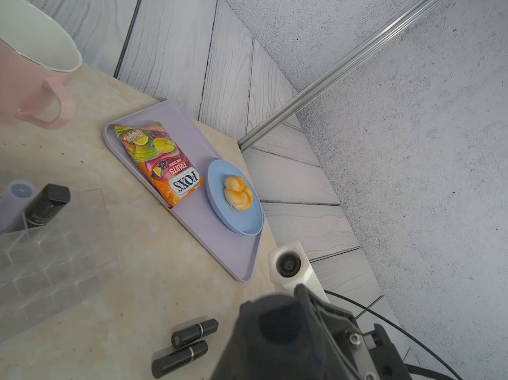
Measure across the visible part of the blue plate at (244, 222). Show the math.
Actual size ≈ 19.3 cm
Edge pixels: (213, 161), (253, 235)
Size in the image = √((253 - 213)² + (235 - 161)²) = 84 px
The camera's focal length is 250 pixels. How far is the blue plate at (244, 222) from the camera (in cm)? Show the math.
Depth = focal length · actual size / size in the image = 250 · 19.3 / 84 = 57.4 cm
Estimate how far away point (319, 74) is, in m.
0.820
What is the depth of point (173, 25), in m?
0.501
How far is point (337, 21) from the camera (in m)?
0.686
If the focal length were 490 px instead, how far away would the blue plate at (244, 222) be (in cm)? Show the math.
Depth = focal length · actual size / size in the image = 490 · 19.3 / 84 = 112.6 cm
